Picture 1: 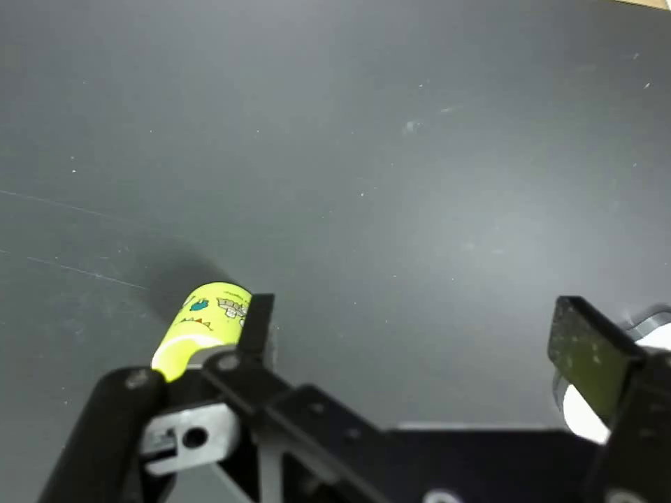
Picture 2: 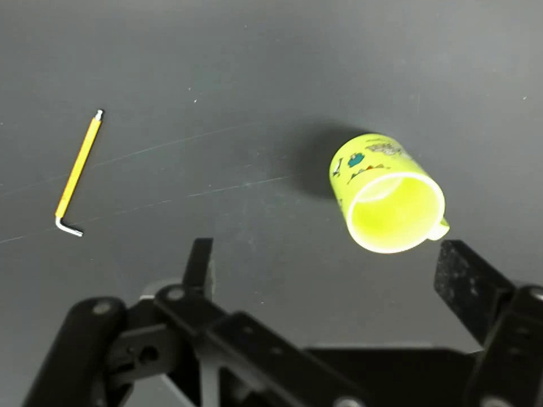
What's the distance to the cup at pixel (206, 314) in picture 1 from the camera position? Roughly 45.2 centimetres from the viewpoint.
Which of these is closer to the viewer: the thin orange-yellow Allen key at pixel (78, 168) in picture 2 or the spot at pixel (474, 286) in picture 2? The spot at pixel (474, 286) in picture 2 is nearer.
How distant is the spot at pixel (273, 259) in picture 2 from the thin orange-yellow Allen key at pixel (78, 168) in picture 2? My estimate is 24.9 centimetres.
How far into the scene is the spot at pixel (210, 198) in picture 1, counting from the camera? Roughly 47.2 centimetres from the viewpoint.
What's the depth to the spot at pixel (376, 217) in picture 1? Around 47.8 centimetres.
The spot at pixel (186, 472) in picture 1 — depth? 62.0 centimetres or so.
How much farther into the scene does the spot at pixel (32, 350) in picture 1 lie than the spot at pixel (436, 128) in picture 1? The gap is 10.8 centimetres.
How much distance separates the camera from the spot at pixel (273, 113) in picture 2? That's 42.3 centimetres.
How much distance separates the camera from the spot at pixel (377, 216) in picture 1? I'd estimate 47.7 centimetres.
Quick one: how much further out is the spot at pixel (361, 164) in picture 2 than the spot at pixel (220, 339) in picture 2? 30.2 centimetres behind.
